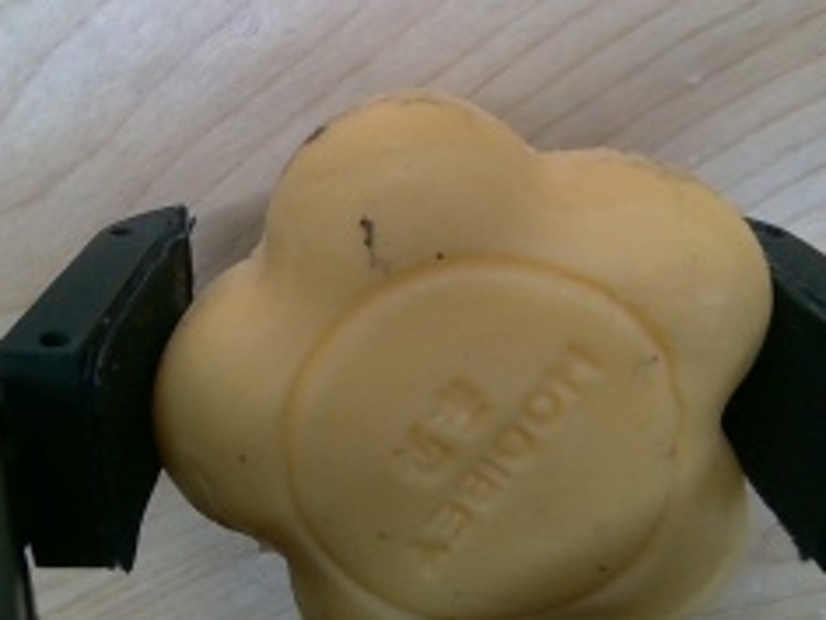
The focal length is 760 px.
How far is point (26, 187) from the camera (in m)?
0.115
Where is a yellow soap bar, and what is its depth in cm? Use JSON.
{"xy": [453, 373], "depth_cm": 6.0}
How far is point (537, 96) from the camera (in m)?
0.110
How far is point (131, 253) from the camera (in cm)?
8.2
